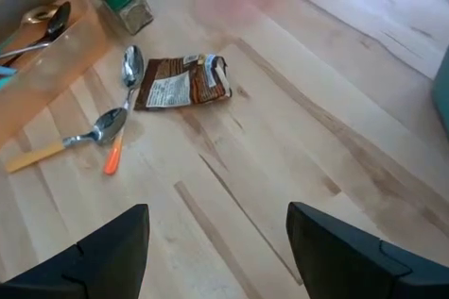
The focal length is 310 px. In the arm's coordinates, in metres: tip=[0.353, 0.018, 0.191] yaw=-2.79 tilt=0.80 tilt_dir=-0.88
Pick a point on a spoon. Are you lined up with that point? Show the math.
Spoon: at (108, 125)
Spot straight below the gripper: (278, 264)
Gap right in the image: about -0.182 m
Gap up in the image: about 0.163 m
Image right, in the arm's axes = (cos(yaw), sin(yaw)) = (cos(-2.79), sin(-2.79)) = (-0.939, -0.344)
Image up, in the arm's axes = (-sin(yaw), cos(yaw)) = (0.344, -0.939)
Move = gap right * image right + gap up * image up = -0.182 * (-0.939, -0.344) + 0.163 * (0.344, -0.939) = (0.227, -0.090) m
New position = tip + move = (0.353, 0.018) + (0.227, -0.090) = (0.580, -0.072) m
Distance to move = sqrt(0.227^2 + (-0.090)^2) = 0.244 m
Lined up (within 0.02 m)? 0.244 >= 0.02, so no
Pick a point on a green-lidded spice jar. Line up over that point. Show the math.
Green-lidded spice jar: at (139, 17)
Spot straight below the gripper: (278, 264)
Gap right in the image: about -0.152 m
Gap up in the image: about 0.325 m
Image right, in the arm's axes = (cos(yaw), sin(yaw)) = (cos(-2.79), sin(-2.79)) = (-0.939, -0.344)
Image up, in the arm's axes = (-sin(yaw), cos(yaw)) = (0.344, -0.939)
Move = gap right * image right + gap up * image up = -0.152 * (-0.939, -0.344) + 0.325 * (0.344, -0.939) = (0.255, -0.253) m
New position = tip + move = (0.353, 0.018) + (0.255, -0.253) = (0.608, -0.235) m
Distance to move = sqrt(0.255^2 + (-0.253)^2) = 0.359 m
Lined up before moving (within 0.02 m)? 0.359 >= 0.02, so no
